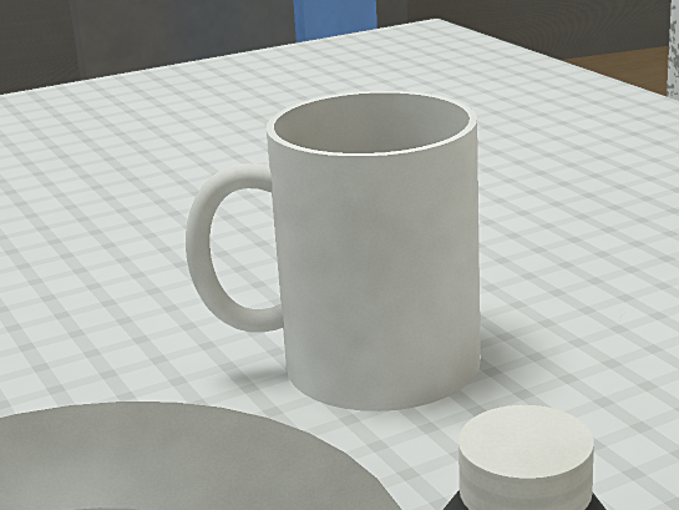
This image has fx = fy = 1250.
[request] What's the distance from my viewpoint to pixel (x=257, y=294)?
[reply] That's 61.3 cm.
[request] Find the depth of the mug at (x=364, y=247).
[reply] Close to 47.7 cm.
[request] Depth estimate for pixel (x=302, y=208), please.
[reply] 48.2 cm, roughly.
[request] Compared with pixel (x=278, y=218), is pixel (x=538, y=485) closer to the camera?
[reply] yes
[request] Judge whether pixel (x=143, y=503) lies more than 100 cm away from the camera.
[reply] no
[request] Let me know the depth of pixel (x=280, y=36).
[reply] Looks like 263.0 cm.
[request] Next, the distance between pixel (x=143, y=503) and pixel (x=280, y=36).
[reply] roughly 224.9 cm
